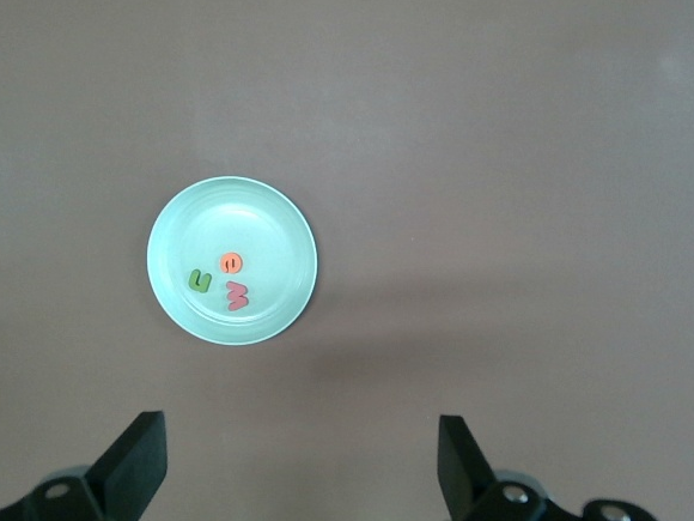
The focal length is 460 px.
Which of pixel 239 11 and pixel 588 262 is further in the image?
pixel 588 262

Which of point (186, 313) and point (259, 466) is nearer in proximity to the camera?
point (186, 313)

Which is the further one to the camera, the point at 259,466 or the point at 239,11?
the point at 259,466

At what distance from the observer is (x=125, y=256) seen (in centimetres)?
56.0

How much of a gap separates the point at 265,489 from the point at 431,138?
0.486 m

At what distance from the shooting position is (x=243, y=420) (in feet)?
1.918

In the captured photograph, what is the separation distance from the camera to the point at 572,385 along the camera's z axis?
1.877 feet

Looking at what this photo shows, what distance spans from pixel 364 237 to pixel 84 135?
0.356 m

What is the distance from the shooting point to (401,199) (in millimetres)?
549

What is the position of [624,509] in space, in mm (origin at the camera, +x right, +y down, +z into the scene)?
(57, 52, 97)

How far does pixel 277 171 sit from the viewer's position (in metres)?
0.546

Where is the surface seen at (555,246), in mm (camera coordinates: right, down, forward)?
(249, -17, 555)

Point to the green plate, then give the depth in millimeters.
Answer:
(251,213), 548 millimeters

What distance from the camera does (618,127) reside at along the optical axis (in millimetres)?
539

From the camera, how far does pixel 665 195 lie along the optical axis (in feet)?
1.797

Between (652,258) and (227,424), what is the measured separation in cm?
55.8

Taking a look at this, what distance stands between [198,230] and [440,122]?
31.3cm

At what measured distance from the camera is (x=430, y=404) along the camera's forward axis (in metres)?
0.577
